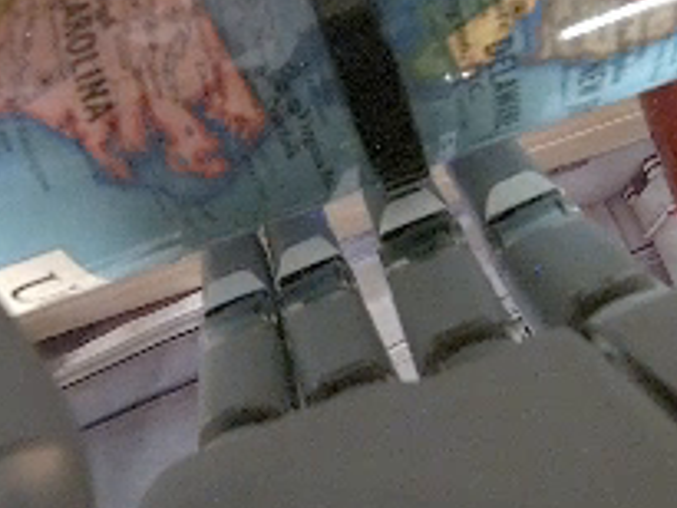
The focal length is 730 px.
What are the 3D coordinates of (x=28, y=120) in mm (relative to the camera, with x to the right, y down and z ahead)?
(-47, -18, 104)

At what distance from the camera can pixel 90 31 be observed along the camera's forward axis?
0.333ft

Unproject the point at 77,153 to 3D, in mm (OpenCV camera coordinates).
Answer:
(-40, -14, 106)

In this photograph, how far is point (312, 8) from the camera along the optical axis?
0.325 ft

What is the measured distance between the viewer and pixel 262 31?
0.100 meters

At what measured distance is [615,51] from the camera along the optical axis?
0.108 meters

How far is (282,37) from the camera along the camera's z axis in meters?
0.100

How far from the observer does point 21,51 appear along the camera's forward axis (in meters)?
0.103

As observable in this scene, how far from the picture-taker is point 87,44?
10.1 centimetres

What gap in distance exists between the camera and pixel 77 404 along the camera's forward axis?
2.557ft

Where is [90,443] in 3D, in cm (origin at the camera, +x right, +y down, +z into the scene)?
(-26.9, 18.6, 77.3)

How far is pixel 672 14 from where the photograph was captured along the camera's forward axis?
105 mm
